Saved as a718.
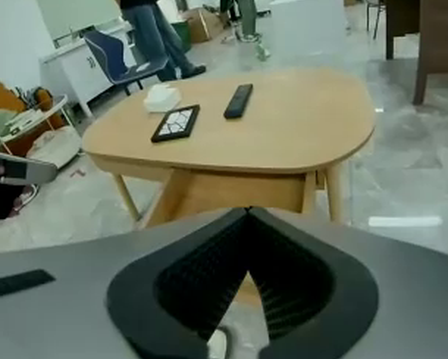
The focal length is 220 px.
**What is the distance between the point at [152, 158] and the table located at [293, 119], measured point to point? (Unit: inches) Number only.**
14.1

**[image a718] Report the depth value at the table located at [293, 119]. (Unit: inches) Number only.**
19.4

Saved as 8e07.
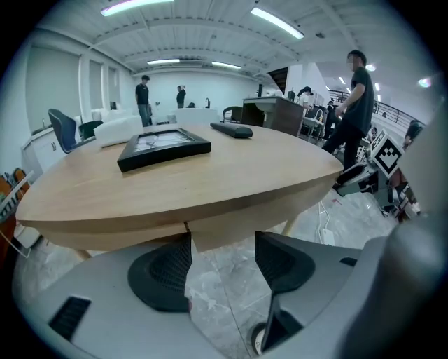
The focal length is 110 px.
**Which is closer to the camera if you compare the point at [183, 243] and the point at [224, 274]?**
point at [183, 243]

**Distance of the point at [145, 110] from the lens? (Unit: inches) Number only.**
97.9

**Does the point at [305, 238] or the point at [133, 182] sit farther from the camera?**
point at [305, 238]

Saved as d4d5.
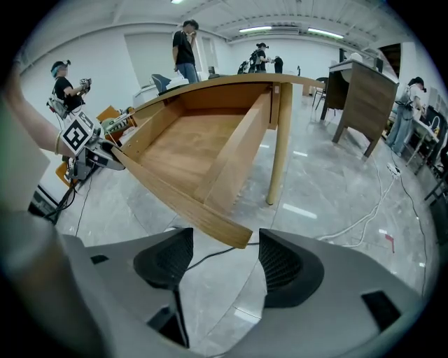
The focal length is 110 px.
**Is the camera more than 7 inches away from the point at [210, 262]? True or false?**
true

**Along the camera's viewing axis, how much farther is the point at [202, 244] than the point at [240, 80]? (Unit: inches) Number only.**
8.4

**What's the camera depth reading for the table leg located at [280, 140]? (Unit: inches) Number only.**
10.3

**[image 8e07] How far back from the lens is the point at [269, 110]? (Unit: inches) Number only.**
42.7

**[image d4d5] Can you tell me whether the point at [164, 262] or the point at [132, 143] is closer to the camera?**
point at [164, 262]

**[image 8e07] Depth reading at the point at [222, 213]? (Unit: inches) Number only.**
3.1

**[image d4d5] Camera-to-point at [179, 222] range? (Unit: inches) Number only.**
17.5

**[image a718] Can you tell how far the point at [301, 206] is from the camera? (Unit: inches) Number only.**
18.4

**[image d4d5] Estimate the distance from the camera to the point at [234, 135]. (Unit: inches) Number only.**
4.9

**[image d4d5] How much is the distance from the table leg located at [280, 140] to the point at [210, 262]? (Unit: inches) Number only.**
18.3

